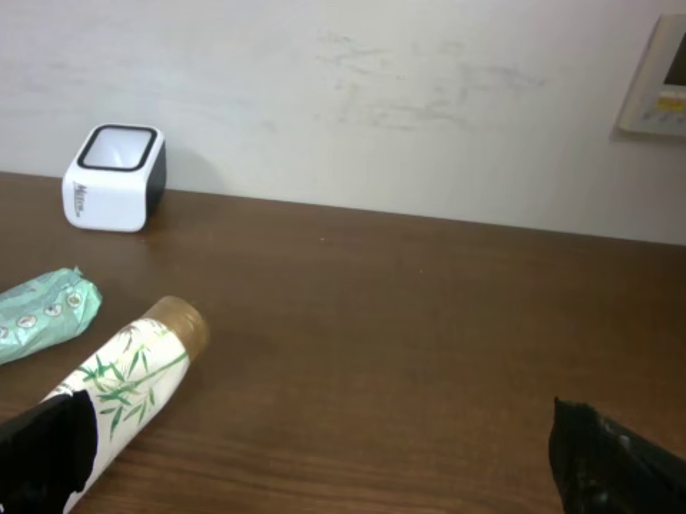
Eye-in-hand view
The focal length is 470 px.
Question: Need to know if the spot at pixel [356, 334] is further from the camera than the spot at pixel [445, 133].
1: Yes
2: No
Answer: 2

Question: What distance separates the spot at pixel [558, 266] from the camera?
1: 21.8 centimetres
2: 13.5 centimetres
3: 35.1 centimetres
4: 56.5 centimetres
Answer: 4

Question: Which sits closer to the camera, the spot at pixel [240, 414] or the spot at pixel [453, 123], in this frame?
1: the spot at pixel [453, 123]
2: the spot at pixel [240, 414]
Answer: 2

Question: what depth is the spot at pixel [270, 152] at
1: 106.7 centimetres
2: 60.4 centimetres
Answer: 2

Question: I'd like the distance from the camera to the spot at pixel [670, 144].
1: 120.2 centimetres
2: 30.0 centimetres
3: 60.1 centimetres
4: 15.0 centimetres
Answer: 3

